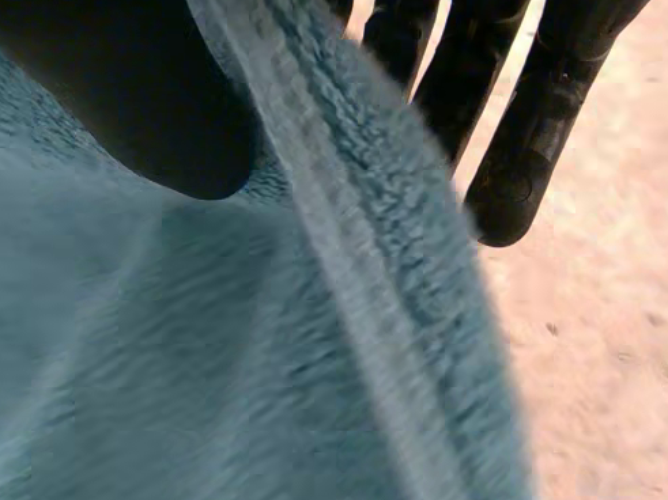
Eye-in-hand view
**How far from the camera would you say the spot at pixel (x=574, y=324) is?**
Roughly 58.9 cm

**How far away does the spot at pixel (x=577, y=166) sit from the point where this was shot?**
Roughly 64.5 cm

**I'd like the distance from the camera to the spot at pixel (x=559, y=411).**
Roughly 56.4 cm

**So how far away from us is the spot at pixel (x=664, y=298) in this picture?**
Roughly 58.9 cm

